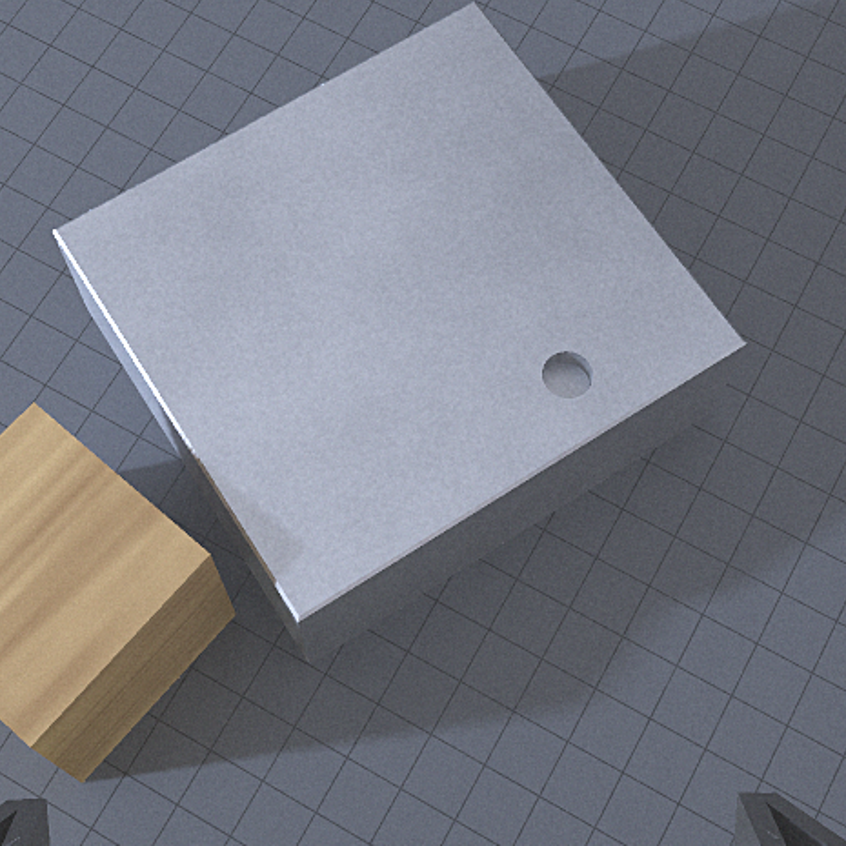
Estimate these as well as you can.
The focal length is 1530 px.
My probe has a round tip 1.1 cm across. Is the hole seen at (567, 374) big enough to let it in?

nope

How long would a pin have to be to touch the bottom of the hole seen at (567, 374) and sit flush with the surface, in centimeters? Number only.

0.4

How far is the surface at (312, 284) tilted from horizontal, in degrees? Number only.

0

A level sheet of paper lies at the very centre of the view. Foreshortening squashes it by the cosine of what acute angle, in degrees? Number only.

21

